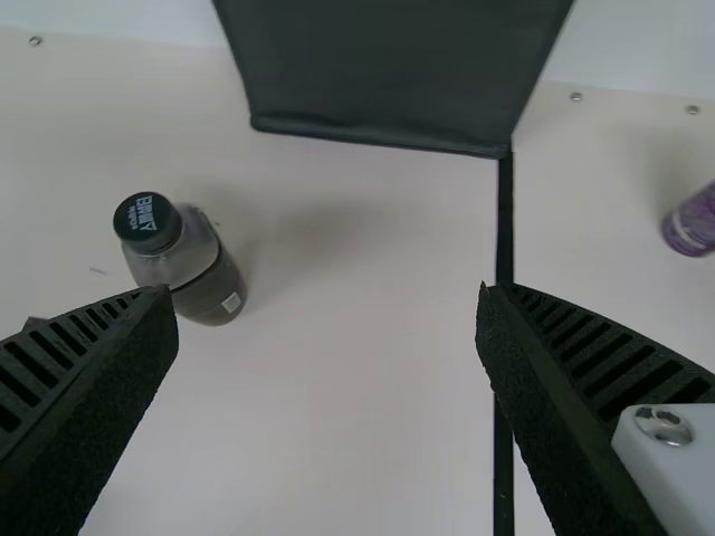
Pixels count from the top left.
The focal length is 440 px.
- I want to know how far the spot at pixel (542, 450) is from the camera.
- 7.7 centimeters
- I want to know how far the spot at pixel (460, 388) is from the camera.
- 39.9 centimeters
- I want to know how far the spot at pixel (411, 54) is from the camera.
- 38.7 centimeters
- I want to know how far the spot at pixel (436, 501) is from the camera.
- 36.3 centimeters
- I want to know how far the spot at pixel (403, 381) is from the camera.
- 40.1 centimeters
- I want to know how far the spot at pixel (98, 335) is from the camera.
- 8.9 centimeters
